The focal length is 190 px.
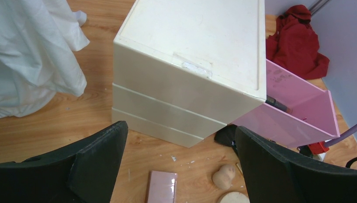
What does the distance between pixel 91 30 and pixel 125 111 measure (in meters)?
0.274

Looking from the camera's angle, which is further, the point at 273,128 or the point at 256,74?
the point at 273,128

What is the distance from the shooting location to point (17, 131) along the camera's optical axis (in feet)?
1.072

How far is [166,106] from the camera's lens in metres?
0.263

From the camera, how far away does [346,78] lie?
0.679 meters

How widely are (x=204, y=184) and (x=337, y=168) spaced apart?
35.0 centimetres

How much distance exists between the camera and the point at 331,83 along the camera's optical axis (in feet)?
2.376

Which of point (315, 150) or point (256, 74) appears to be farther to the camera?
point (315, 150)

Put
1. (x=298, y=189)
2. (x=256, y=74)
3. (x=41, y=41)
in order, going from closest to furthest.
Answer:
(x=298, y=189) < (x=41, y=41) < (x=256, y=74)

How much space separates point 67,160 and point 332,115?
306 mm

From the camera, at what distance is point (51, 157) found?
77 millimetres

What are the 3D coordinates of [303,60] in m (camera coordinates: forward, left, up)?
(0.679, -0.457, 0.149)

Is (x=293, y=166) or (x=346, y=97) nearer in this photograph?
(x=293, y=166)

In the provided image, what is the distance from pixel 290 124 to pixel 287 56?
46.0 cm

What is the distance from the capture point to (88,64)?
420 millimetres

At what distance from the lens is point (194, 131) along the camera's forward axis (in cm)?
31.7

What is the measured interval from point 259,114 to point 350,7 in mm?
742

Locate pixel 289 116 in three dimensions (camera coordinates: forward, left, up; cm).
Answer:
(22.0, -13.1, -1.8)

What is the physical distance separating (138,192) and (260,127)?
0.244 meters

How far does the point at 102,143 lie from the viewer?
104 mm

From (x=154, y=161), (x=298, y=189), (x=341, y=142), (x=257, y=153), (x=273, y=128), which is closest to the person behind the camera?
(x=298, y=189)

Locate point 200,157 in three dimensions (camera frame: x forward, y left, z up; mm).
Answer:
(409, -48, -121)

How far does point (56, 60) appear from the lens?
7.60 inches
